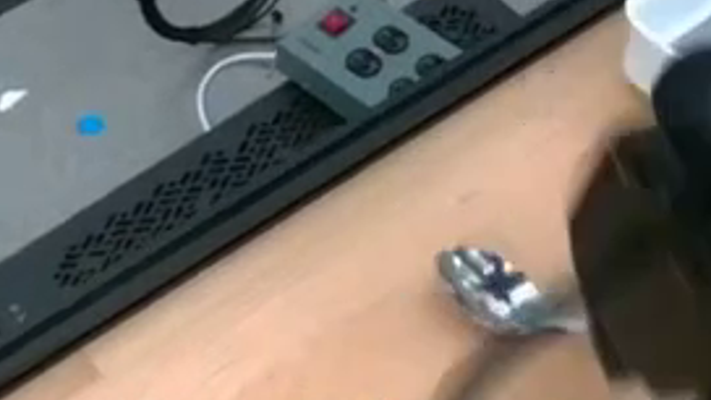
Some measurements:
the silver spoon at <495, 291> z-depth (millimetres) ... 406
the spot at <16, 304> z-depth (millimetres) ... 704
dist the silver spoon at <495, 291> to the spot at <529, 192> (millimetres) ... 69
